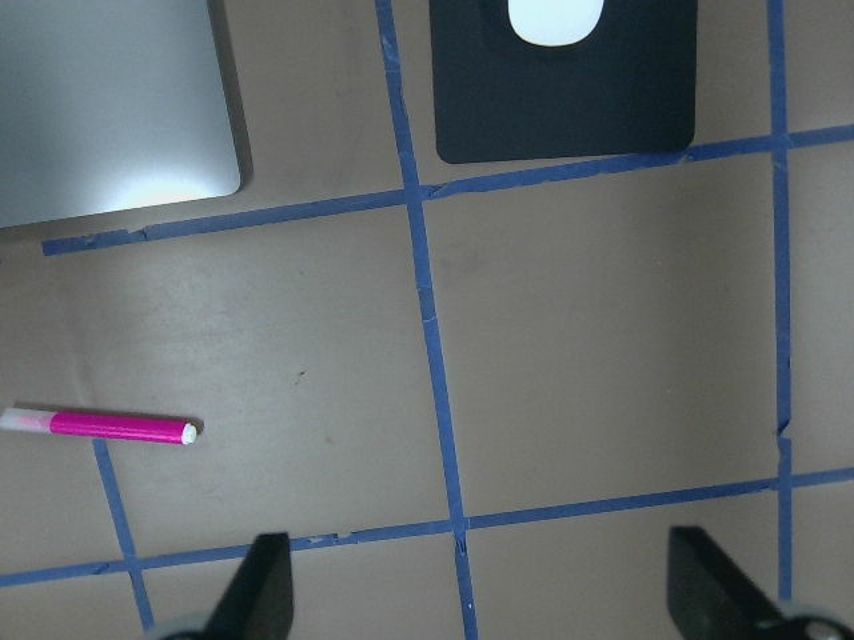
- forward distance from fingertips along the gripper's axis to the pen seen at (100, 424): 10.3 in
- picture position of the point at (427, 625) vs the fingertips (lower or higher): lower
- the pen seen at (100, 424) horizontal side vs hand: left
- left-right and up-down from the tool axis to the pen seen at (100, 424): left 9.5 in, then down 1.6 in
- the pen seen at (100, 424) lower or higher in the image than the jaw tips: higher
